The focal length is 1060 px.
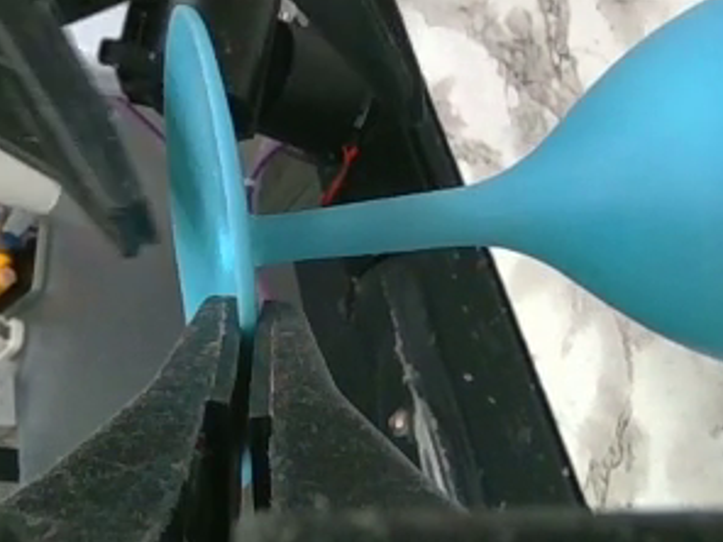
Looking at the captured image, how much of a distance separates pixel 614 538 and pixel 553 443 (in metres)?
0.415

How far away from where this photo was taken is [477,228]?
16.9cm

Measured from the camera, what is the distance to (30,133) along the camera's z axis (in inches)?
7.57

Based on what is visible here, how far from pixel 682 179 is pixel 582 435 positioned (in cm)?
28.5

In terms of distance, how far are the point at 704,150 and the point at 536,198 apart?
26mm

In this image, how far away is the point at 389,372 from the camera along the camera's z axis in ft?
1.720

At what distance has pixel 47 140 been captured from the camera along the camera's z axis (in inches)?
7.08

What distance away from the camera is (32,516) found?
74mm

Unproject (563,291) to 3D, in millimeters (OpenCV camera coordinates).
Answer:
(83, 8, 452)

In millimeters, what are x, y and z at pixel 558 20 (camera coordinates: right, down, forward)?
(90, -116, 488)

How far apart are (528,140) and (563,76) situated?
3.2 cm

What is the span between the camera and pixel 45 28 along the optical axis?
6.55 inches

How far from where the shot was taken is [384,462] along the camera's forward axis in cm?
8.8

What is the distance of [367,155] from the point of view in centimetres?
57.2

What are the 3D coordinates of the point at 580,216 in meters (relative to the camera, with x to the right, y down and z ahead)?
(0.033, -0.009, 0.165)

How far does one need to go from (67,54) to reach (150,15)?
337mm

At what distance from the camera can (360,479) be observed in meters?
0.083
